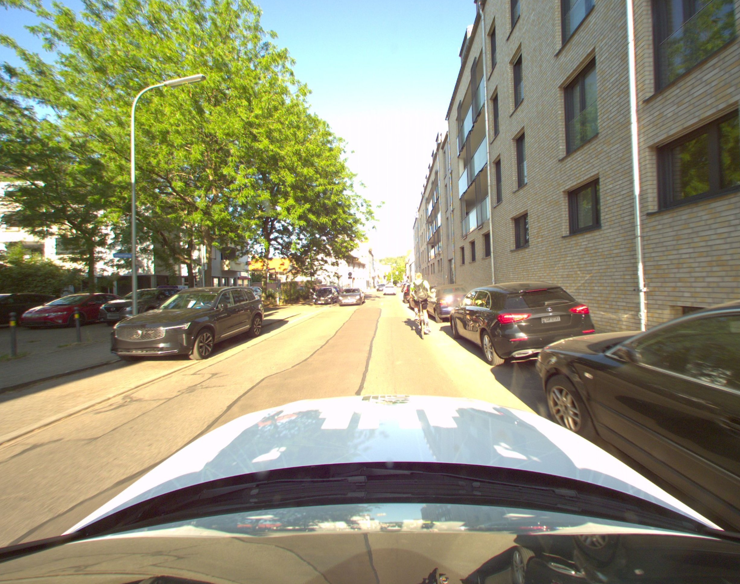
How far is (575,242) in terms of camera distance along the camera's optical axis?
7.42 metres

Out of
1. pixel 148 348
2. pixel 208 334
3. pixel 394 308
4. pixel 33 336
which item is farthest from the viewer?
pixel 394 308

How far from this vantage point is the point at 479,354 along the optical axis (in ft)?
20.3

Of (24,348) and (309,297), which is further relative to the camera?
(309,297)

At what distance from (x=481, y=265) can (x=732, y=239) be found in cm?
1121

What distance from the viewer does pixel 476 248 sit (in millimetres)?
16030

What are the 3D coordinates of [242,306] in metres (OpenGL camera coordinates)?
(-4.05, -0.46, -9.57)

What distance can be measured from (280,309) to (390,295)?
59.3 ft

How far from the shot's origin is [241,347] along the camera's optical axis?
878 centimetres

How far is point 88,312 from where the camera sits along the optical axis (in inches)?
539

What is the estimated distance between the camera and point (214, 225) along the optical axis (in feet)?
53.2

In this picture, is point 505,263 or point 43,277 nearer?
point 505,263

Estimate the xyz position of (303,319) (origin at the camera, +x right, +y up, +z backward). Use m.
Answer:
(-3.42, -1.39, -15.23)

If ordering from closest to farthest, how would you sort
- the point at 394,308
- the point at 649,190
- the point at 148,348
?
1. the point at 649,190
2. the point at 148,348
3. the point at 394,308

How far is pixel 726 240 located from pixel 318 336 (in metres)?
8.99

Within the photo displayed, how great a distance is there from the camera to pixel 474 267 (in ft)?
54.5

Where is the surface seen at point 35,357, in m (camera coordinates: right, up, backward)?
(-8.16, -1.58, -7.55)

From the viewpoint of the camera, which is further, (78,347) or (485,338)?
(78,347)

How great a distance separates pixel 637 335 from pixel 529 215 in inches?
347

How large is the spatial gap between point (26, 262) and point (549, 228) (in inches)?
1459

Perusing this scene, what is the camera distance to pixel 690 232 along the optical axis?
4.58m

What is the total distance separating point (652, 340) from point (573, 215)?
729 centimetres

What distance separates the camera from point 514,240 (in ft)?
36.9
